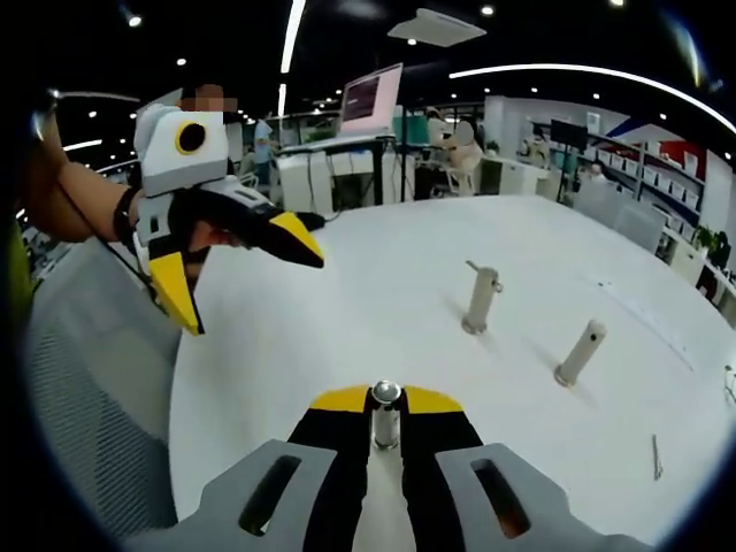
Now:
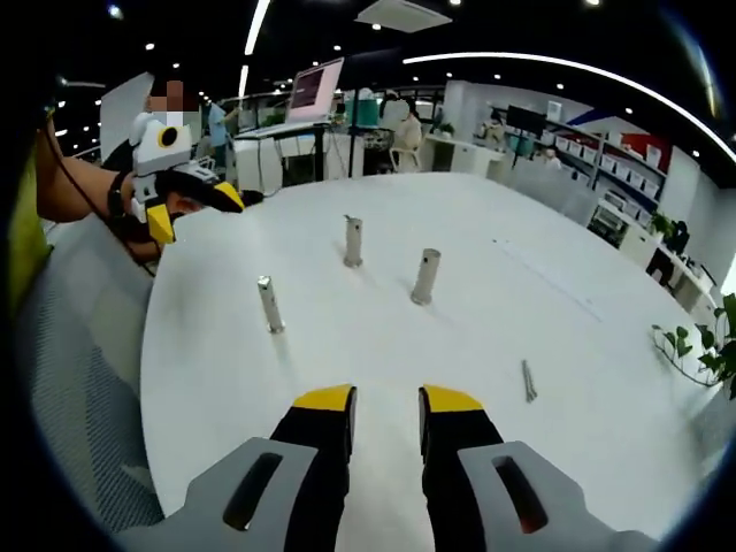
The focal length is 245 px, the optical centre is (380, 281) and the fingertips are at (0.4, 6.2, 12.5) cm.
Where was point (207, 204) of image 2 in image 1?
[256, 245]
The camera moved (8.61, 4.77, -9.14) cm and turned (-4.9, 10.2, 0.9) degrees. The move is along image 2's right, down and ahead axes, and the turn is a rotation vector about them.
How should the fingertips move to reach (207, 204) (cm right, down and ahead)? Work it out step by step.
In image 1: (256, 245)
Lens distortion: too large to triangulate
Estimated depth ≈ 21.1 cm
Right of the camera ≈ -19.1 cm
Down from the camera ≈ -8.5 cm
Offset = (right, down, depth) - fingertips = (-19.1, -8.5, 21.1) - (0.4, 6.2, 12.5) = (-19.5, -14.7, 8.6) cm
If I closed now, would that point be between the fingertips? no
